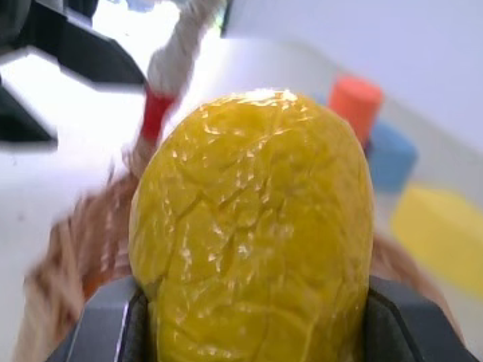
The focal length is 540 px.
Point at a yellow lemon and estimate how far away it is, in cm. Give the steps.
Pixel: (254, 216)
Edge pixels: (149, 305), (364, 305)
Size in the image = 364 − 149 = 215 px
Physical size ≈ 3.2 cm
Distance = focal length × physical size / size in the image = 540 × 3.2 / 215 = 8.0 cm
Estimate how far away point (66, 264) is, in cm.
20.8
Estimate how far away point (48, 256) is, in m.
0.211
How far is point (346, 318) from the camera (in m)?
0.078
